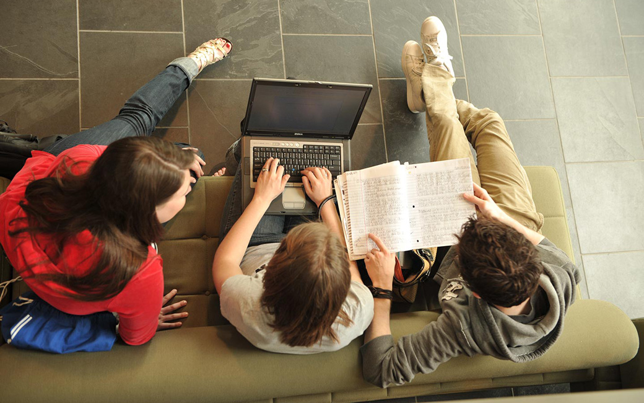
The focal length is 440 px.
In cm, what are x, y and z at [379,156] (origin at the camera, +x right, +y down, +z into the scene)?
(28, -22, 215)

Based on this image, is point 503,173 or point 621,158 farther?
point 621,158

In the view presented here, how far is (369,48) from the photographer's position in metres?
2.22

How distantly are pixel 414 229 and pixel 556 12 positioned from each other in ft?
5.68

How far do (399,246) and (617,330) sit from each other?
749 millimetres

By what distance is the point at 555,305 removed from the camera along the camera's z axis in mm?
1253

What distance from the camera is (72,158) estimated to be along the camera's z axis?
4.12ft

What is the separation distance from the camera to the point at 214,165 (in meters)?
2.01

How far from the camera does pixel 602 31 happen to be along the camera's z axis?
2.42 metres

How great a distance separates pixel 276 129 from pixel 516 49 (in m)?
1.52

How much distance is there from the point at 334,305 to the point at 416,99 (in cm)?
132

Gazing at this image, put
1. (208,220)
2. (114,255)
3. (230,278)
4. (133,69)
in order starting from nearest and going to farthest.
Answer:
1. (114,255)
2. (230,278)
3. (208,220)
4. (133,69)

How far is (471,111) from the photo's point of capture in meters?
1.95

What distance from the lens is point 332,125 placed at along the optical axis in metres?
1.57

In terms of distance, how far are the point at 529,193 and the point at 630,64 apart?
1.35 m

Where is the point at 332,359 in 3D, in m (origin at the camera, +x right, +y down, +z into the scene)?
(0.03, 0.47, 1.31)

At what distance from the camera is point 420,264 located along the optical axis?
1.52 metres

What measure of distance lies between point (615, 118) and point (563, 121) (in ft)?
0.97

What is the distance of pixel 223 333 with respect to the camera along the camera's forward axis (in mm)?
1344

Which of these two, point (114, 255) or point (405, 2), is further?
point (405, 2)

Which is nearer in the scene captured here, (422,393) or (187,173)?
(187,173)

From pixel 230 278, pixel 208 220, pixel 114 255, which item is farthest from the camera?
pixel 208 220

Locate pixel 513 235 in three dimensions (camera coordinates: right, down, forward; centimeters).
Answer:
(52, 9, 122)
